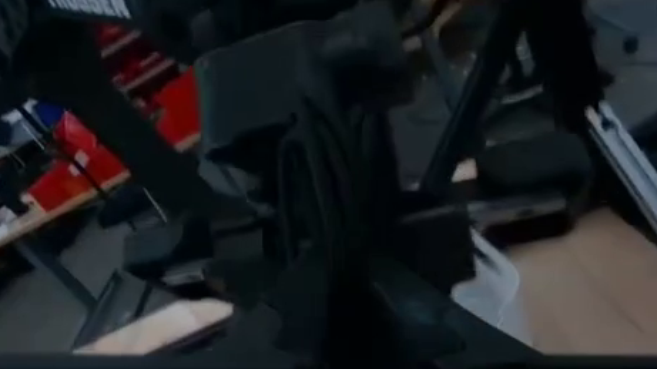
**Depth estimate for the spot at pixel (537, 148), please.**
Depth: 16.3 centimeters.

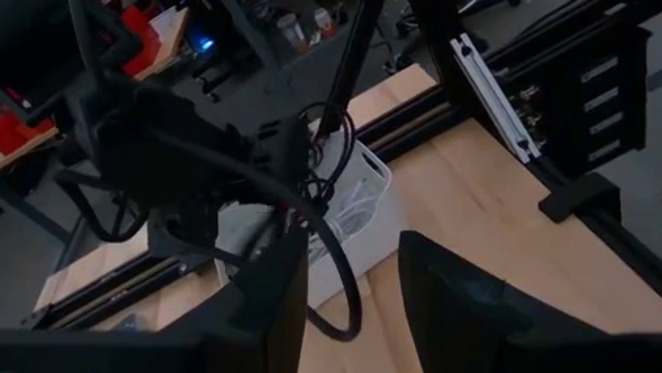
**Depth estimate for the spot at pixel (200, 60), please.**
Depth: 327.3 centimeters.

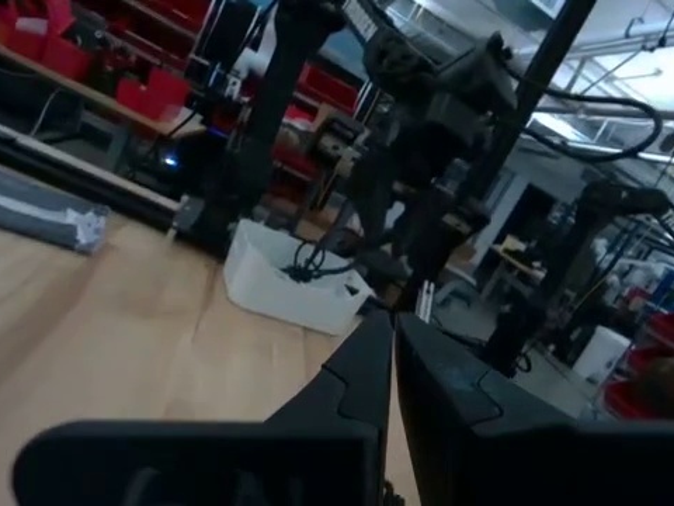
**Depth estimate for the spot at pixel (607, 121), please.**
Depth: 496.1 centimeters.

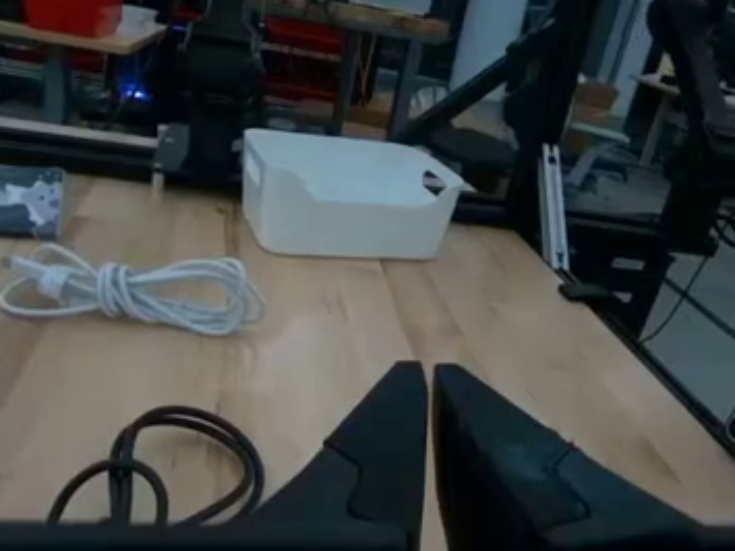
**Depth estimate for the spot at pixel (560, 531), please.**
Depth: 5.8 centimeters.

